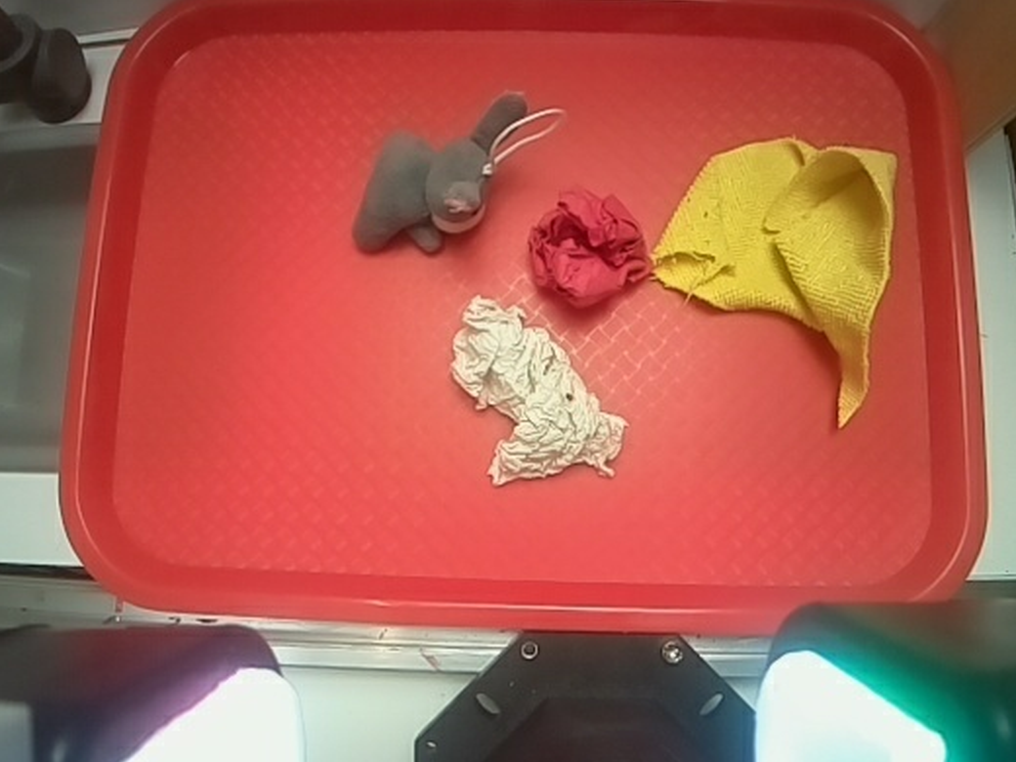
**Question:** How much is the width of the red wad at (589, 247)? Tell me briefly.
**Answer:** The red wad at (589, 247): about 2.0in.

**Question:** what's the real distance the red wad at (589, 247) to the red plastic tray at (268, 440)
Tell me briefly.
**Answer:** ~6.6in

